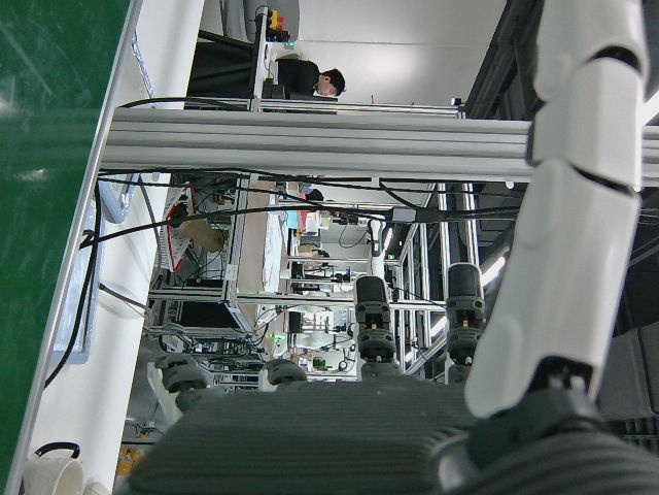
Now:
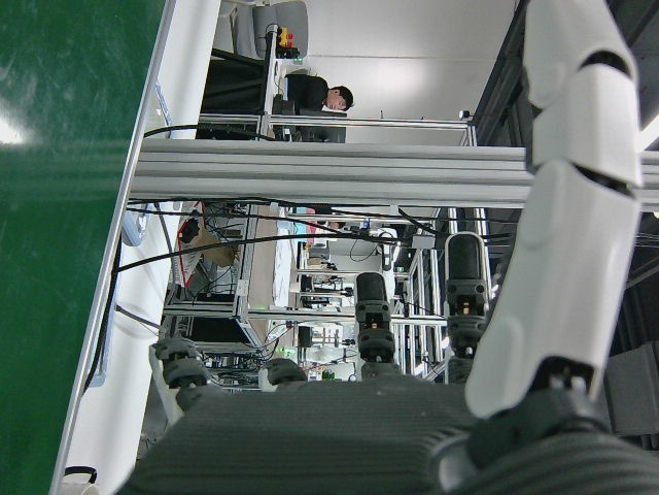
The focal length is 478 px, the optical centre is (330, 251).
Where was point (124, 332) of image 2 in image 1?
[107, 311]
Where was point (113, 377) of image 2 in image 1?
[97, 356]
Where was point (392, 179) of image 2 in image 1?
[373, 151]
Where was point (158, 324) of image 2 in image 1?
[144, 305]
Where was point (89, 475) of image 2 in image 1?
[71, 451]
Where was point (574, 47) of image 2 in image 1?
moved
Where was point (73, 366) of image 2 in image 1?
[42, 324]
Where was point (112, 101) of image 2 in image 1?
[82, 58]
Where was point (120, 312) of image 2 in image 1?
[104, 291]
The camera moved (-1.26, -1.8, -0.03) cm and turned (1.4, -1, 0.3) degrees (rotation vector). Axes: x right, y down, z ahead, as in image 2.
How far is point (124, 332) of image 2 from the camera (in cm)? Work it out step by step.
In image 1: (107, 311)
Lens distortion: small
Corrected for the turn = (107, 311) rotated by (-1.4, 1, -0.3) degrees = (117, 324)
Disparity in y = 324 − 332 = -8 px, too small to triangulate
Estimated depth ≈ 96.6 cm
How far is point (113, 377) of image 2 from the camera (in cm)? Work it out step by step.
In image 1: (97, 356)
Lens distortion: small
Corrected for the turn = (97, 356) rotated by (-1.4, 1, -0.3) degrees = (107, 369)
Disparity in y = 369 − 377 = -8 px, too small to triangulate
Estimated depth ≈ 92.1 cm
